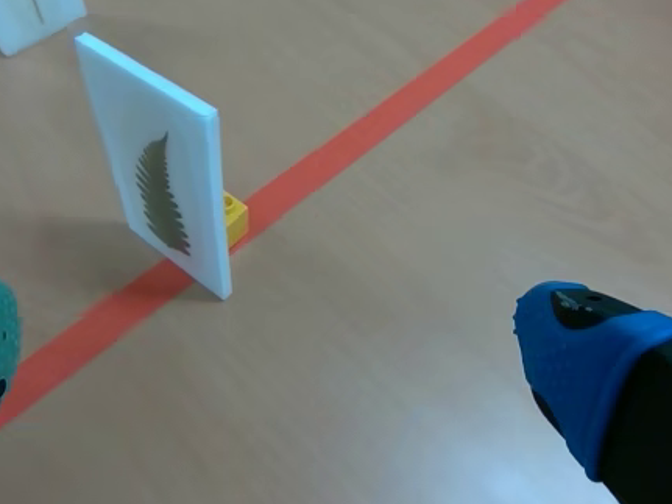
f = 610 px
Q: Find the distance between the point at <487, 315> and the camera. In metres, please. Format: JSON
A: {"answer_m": 0.301}
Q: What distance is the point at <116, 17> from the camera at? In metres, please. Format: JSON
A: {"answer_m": 0.392}
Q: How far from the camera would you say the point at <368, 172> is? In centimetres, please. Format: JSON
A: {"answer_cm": 34.3}
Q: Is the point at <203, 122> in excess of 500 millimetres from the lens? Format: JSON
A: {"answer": false}
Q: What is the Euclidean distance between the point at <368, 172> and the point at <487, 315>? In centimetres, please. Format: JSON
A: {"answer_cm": 10.3}
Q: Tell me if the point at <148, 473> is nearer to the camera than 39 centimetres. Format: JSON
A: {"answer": true}
